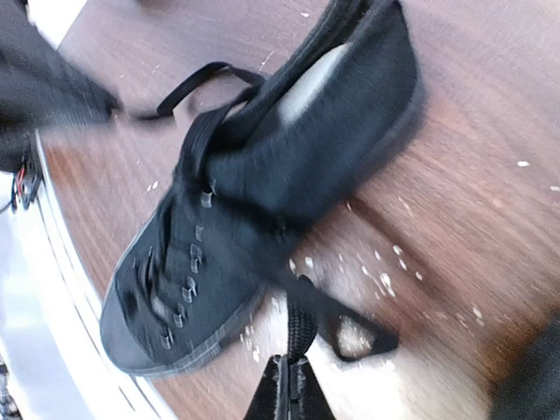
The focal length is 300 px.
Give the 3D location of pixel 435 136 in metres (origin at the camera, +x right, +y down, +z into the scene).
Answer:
(0.075, -0.036, 0.132)

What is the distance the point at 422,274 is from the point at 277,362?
0.083m

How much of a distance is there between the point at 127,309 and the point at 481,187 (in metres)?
0.196

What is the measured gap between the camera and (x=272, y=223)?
4.40 inches

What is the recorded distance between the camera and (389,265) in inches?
5.33

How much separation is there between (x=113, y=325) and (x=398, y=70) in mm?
196

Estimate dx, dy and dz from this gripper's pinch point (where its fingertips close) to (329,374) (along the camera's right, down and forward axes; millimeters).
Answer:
(22, 34, 48)

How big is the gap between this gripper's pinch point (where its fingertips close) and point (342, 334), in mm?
57

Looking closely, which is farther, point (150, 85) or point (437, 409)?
point (150, 85)

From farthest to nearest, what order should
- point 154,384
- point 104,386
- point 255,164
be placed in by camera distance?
1. point 104,386
2. point 154,384
3. point 255,164

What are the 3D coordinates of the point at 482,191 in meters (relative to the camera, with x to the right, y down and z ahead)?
(0.095, -0.008, 0.120)

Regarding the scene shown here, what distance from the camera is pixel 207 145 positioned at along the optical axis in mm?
104

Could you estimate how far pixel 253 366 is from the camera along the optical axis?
0.159 metres

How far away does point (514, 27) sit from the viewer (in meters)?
0.114

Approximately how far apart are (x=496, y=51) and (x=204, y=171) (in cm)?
16.5

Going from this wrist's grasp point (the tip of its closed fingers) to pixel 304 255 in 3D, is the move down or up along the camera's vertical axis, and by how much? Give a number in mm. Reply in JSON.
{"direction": "up", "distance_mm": 30}

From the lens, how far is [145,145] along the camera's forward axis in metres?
0.218

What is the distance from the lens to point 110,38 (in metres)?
0.284

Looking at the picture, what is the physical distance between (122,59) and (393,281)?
1.059 feet

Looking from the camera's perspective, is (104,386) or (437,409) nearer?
(437,409)

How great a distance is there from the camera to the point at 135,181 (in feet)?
0.715

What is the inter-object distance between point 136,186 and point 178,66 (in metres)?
0.103

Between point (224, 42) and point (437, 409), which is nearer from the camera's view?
point (437, 409)

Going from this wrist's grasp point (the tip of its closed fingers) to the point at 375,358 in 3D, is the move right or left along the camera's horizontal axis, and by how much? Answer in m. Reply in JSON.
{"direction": "right", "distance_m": 0.044}

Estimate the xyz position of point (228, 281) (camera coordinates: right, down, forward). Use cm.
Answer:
(-2.4, 3.1, 12.3)

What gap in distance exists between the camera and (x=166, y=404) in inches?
7.26

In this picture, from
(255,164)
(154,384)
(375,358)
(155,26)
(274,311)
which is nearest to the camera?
(255,164)
